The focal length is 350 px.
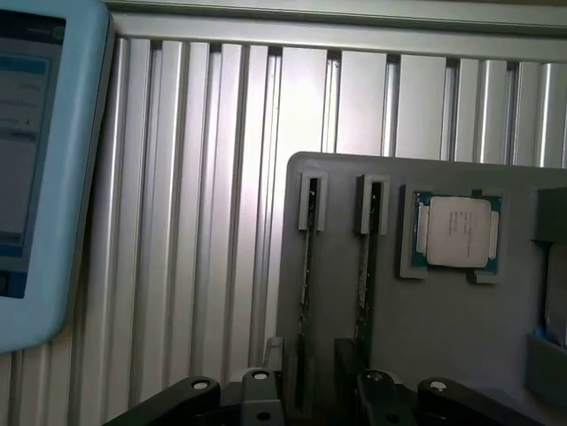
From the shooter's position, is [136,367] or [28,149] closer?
[28,149]

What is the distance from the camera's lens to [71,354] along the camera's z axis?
0.23m

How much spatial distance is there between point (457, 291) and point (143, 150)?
22.6 centimetres

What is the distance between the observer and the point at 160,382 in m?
0.23

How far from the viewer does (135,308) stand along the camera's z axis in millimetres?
234

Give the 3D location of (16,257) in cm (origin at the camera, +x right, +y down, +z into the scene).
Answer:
(-15.4, 2.3, 19.9)

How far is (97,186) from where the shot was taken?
9.15 inches

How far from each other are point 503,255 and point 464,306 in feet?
0.13

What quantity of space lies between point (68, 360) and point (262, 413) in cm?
21.0

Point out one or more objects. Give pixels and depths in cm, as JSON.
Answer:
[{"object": "ram", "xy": [306, 284], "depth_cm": 22.0}, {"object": "grey holder", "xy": [443, 354], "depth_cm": 22.3}]

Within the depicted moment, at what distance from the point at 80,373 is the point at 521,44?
372mm

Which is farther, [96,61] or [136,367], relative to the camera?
[136,367]

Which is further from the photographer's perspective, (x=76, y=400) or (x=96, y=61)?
(x=76, y=400)

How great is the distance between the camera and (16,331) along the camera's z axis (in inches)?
7.68

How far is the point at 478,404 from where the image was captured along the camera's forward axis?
88 mm

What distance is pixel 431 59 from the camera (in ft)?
0.76

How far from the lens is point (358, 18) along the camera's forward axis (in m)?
0.23

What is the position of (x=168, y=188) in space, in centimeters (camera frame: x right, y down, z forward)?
(-7.6, -1.9, 23.3)
